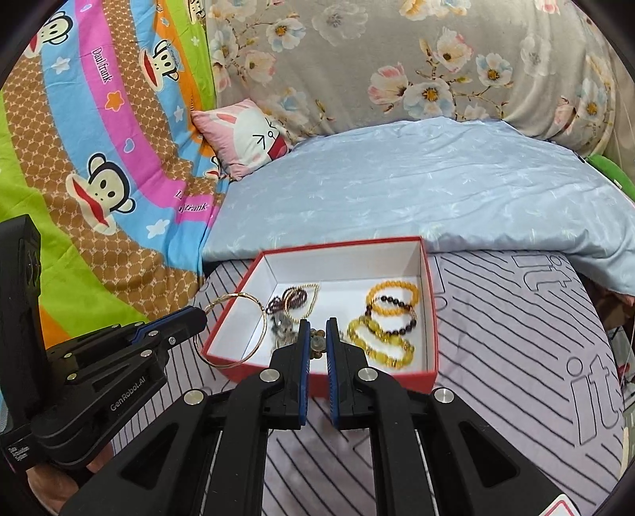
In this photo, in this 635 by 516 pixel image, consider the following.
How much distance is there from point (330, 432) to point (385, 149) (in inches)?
30.88

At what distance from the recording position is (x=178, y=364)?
0.980 ft

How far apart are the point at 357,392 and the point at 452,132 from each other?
95.9 cm

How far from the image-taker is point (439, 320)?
0.254 m

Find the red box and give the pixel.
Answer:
(430,317)

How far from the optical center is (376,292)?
12.43 inches

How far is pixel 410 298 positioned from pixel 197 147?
2.850 ft

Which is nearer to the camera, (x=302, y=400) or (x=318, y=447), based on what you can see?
(x=302, y=400)

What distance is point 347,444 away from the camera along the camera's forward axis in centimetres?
18.0

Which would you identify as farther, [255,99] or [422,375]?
[255,99]

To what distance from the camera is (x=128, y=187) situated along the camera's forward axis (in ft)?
1.503

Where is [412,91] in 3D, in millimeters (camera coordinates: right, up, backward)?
(378, 711, -759)

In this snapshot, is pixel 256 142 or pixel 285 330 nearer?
pixel 285 330

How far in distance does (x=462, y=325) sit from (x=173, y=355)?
39.9 cm

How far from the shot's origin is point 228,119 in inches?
30.59

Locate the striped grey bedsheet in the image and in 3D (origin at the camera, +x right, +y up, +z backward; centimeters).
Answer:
[516, 357], at (20.7, -9.4, -18.2)

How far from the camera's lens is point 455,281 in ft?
0.950

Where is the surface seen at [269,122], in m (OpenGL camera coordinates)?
(-0.218, 0.642, -0.940)

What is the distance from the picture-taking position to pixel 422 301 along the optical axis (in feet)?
0.926
